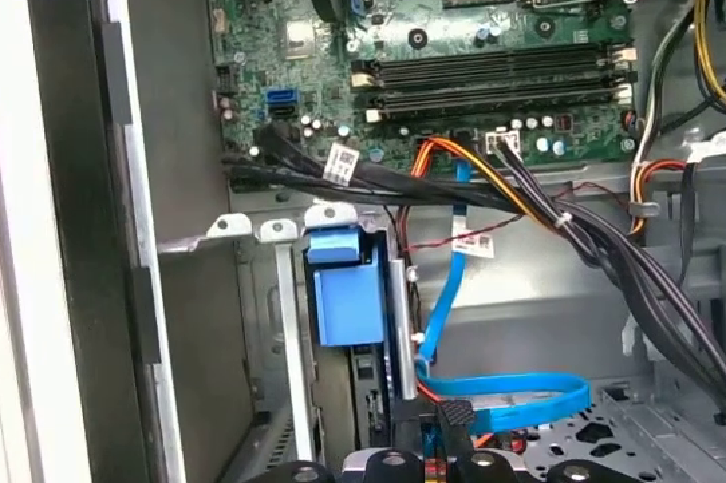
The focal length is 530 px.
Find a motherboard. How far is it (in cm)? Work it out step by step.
Location: (381, 22)
Edges: (212, 32), (630, 32)
Size in the image = 630 - 212 = 418 px
Real size ≈ 24.5 cm
Depth = focal length × real size / size in the image = 530 × 24.5 / 418 = 31.1 cm
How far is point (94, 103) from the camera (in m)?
0.16
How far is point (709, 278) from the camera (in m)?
0.25
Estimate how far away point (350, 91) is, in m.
0.31
